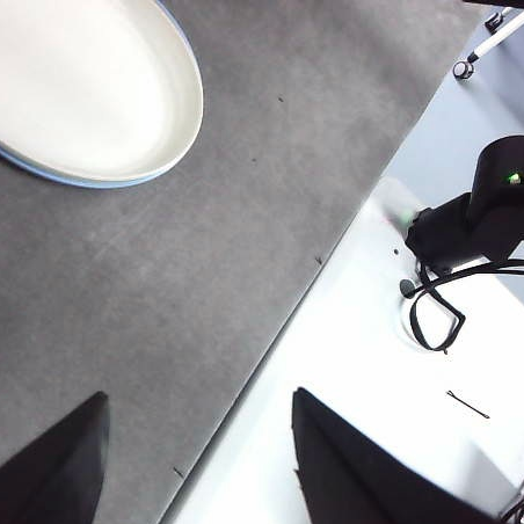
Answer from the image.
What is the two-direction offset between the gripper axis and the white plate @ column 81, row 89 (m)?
0.093 meters to the left, 0.065 meters up
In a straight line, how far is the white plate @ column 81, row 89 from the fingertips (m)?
0.341 meters
